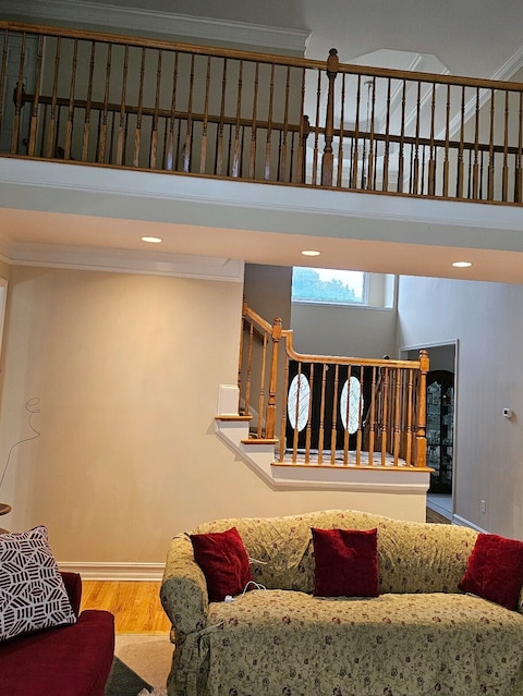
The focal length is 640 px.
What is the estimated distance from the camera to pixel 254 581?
12.4ft

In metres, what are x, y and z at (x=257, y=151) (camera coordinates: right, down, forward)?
(-0.04, -1.93, 6.23)

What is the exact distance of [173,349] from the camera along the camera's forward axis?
5495 millimetres

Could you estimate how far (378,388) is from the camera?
5.64m

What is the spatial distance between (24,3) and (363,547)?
5.62m

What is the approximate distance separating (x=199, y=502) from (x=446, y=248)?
9.53 feet

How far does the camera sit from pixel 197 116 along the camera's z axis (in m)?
5.04

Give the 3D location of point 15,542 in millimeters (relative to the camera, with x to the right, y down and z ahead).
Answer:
(-1109, 881, 2940)

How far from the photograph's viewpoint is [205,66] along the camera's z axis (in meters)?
5.95

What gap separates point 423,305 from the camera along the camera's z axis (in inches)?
353

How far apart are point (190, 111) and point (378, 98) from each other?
13.9 ft

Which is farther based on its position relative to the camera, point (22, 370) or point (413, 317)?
point (413, 317)

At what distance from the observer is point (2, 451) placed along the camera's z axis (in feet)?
17.5

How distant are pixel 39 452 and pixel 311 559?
2647 millimetres

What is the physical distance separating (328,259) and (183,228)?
4.27ft

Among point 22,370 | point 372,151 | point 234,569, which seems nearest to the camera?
point 234,569

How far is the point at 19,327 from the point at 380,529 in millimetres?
3367

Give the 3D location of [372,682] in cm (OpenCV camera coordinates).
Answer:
(57, 171, 328)

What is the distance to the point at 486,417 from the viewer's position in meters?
6.96

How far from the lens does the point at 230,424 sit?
18.0 ft

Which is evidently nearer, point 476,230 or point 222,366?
point 476,230

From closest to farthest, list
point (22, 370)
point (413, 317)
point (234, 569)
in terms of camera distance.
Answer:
point (234, 569) → point (22, 370) → point (413, 317)

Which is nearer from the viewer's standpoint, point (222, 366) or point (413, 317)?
point (222, 366)
